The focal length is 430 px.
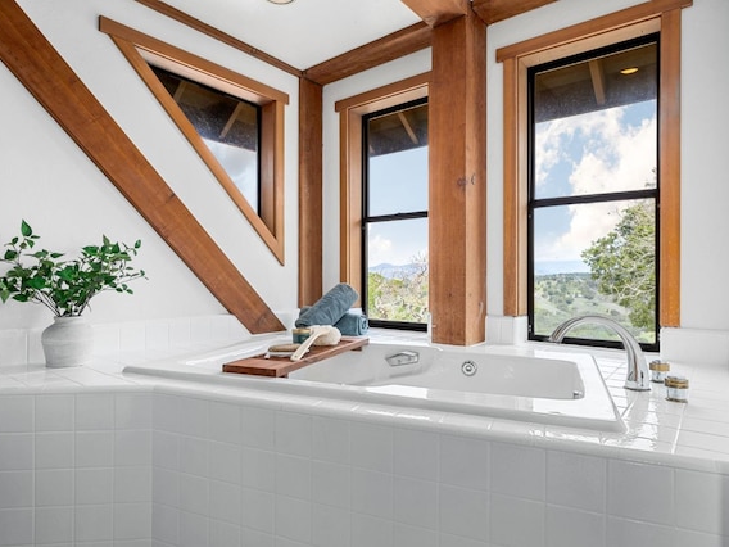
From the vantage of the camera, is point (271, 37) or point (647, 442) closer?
point (647, 442)

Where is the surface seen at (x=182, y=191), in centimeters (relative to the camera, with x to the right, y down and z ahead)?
(-95, -43, 229)

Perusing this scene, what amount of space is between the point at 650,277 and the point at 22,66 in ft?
9.37

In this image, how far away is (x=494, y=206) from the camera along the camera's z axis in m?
2.32

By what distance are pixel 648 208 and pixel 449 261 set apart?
95cm

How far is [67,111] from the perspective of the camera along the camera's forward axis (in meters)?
1.87

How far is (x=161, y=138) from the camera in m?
2.21

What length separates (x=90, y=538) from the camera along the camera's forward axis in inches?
54.2

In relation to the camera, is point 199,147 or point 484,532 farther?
point 199,147

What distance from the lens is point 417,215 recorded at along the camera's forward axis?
277 centimetres

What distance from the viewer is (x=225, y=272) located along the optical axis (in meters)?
2.46

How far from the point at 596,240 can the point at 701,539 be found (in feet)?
5.01

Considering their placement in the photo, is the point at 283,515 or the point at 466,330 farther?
the point at 466,330

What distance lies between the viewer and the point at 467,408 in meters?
1.13

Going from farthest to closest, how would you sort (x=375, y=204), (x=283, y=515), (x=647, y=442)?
1. (x=375, y=204)
2. (x=283, y=515)
3. (x=647, y=442)

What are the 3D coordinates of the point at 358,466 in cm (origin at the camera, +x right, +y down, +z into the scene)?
(-1, 51, 114)

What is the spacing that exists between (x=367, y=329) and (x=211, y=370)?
3.97 feet

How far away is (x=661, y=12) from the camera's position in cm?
187

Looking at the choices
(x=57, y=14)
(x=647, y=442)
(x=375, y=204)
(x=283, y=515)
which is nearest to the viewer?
(x=647, y=442)

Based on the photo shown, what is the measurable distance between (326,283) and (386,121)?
1188 millimetres

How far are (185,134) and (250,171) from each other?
0.56 metres

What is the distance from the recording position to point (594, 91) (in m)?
2.14

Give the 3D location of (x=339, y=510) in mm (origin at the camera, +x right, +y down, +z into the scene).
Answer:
(-66, 630, 1153)
